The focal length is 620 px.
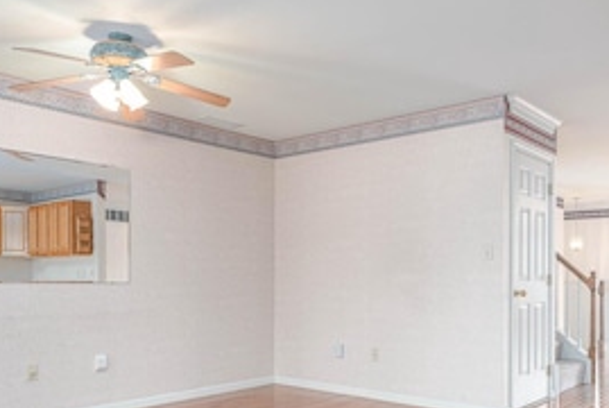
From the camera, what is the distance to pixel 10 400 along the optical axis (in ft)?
14.7

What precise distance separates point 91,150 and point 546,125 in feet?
12.7

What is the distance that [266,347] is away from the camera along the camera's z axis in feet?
20.6

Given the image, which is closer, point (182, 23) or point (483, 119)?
point (182, 23)

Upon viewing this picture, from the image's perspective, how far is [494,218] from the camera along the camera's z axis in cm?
486

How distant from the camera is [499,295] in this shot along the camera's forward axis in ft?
15.6

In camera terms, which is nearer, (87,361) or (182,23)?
(182,23)

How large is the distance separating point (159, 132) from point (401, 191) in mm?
2174

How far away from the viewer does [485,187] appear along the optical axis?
4946 mm

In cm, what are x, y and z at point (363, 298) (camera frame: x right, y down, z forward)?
(57, 91, 570)

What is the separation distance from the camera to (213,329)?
5814 millimetres

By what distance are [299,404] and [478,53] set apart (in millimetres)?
3165

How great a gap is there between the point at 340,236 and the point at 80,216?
7.64ft

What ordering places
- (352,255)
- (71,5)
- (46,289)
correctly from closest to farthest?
(71,5), (46,289), (352,255)

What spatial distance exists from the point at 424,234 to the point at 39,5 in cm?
327

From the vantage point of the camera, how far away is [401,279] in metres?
5.43

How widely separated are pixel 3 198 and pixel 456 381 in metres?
3.72

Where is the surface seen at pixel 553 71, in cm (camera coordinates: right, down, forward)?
(174, -89, 434)

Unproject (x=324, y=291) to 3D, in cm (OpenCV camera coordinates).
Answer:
(22, 89, 604)

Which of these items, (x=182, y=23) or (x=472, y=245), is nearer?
(x=182, y=23)

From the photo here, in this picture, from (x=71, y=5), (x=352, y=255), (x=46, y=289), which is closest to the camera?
(x=71, y=5)

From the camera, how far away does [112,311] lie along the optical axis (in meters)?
5.09

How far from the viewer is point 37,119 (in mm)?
4886
